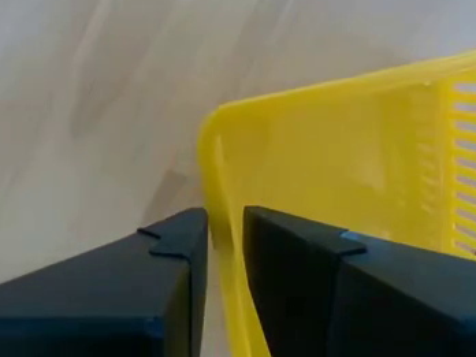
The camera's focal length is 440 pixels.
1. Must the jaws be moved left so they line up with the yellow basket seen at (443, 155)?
nope
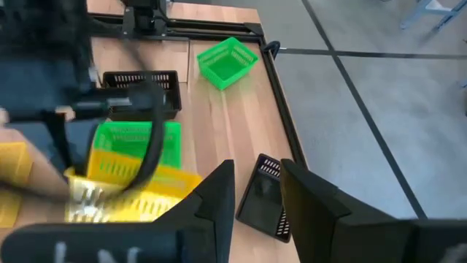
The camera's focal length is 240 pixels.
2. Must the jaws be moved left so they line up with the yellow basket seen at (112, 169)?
yep
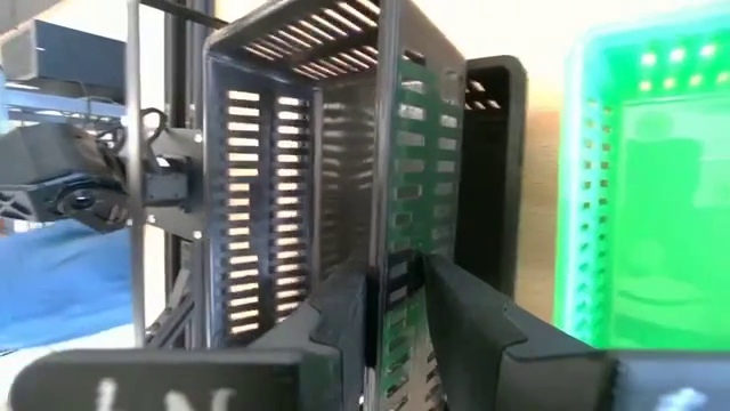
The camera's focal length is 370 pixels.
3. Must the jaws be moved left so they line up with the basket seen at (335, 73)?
yep
